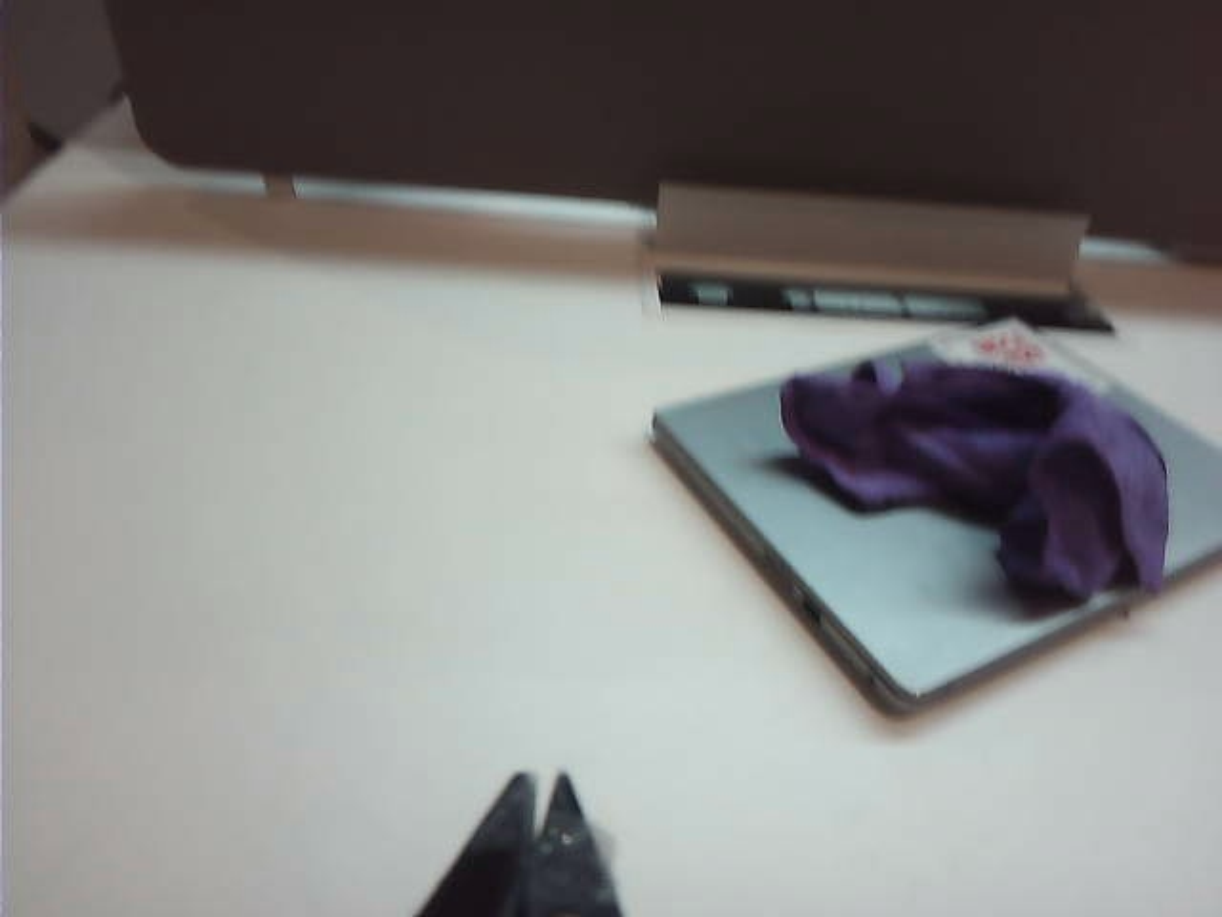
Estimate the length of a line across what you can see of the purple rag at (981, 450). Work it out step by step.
Actual size ≈ 19.7 cm
Opposite edges: (826, 374), (1165, 541)
Apparent size = √((1165 - 826)² + (541 - 374)²) = 378 px
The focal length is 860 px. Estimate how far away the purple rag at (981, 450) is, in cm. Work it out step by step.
Distance = focal length × actual size / apparent size = 860 × 19.7 / 378 = 44.8 cm
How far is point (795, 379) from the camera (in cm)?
48.1
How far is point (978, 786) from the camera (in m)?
0.373
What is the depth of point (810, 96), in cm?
68.6
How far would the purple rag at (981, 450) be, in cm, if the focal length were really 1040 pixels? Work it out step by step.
Distance = focal length × actual size / apparent size = 1040 × 19.7 / 378 = 54.2 cm
